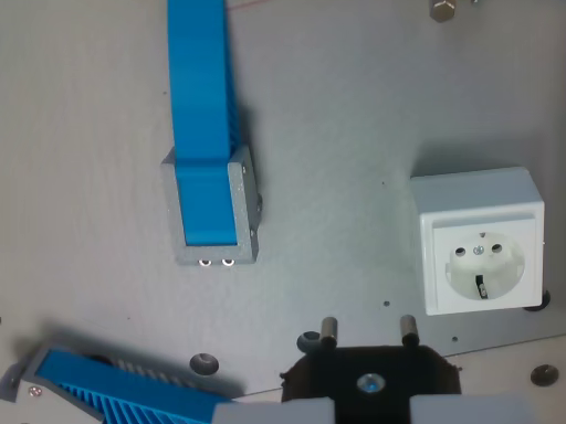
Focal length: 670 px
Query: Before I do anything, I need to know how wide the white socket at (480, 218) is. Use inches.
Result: ~2.4 in
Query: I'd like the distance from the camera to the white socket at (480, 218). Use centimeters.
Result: ~33.1 cm
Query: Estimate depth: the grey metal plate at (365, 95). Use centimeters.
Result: ~34.7 cm
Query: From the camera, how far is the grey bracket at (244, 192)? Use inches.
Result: ~13.0 in
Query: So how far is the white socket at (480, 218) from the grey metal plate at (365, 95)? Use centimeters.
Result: ~8.7 cm
